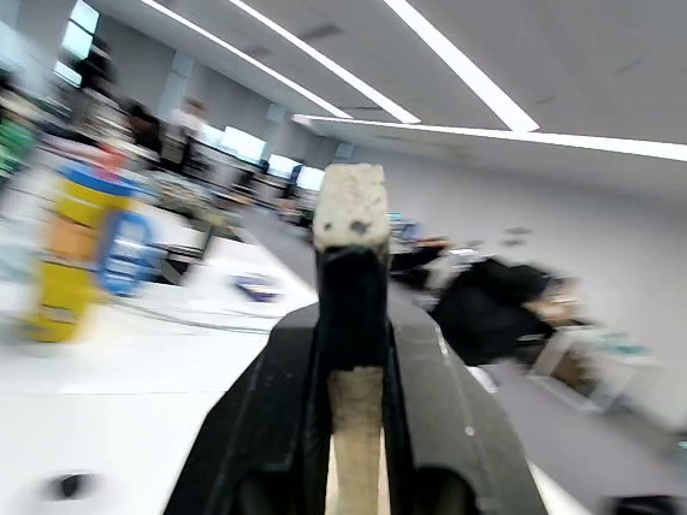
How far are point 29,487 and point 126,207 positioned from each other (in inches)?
11.30

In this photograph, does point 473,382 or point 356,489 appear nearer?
point 473,382

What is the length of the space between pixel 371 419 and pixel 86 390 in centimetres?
43.0

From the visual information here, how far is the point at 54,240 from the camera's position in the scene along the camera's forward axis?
421mm

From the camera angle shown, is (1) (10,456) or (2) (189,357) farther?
(2) (189,357)

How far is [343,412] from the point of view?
3.00 inches

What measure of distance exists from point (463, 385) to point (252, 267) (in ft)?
3.475

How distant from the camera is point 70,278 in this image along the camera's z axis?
43.0 centimetres

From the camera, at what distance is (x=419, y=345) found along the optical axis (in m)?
0.070

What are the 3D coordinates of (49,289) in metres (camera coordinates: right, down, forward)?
(-0.342, 0.038, 0.432)

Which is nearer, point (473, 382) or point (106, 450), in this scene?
point (473, 382)

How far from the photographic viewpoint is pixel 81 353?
1.451ft

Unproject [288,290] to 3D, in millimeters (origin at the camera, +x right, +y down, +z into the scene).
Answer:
(-152, 93, 1001)

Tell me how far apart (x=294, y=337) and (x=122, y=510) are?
0.314 metres

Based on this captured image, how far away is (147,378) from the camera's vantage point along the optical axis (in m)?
0.440

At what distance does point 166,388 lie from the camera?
17.20 inches

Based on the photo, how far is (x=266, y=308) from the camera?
812mm
